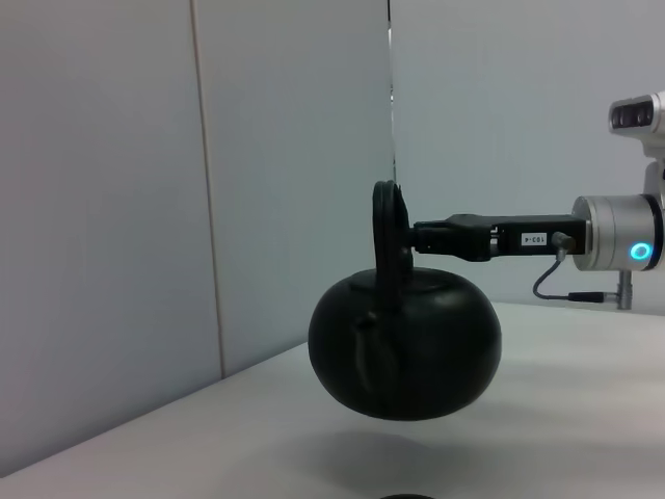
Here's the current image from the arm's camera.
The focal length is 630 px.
Question: Depth of the spot at (653, 66) from the viewer?
Answer: 749 millimeters

Question: The spot at (231, 303) vs the spot at (294, 483): is the first one nearer the camera?
Answer: No

Question: Please compare the spot at (206, 361) and the spot at (73, 214) and say which is nearer to the camera.
Answer: The spot at (73, 214)

Question: Based on this photo, what's the distance between the spot at (231, 303) and the spot at (294, 483)?
Answer: 269 millimeters

Question: How much distance lies between the spot at (653, 66) and the spot at (86, 207), point to point?
Answer: 648 millimeters

Question: What depth does the camera see the spot at (86, 207) at?
Answer: 522 millimeters

Question: Could you estimate how far the spot at (36, 395) is from the camera?
Answer: 495 millimeters

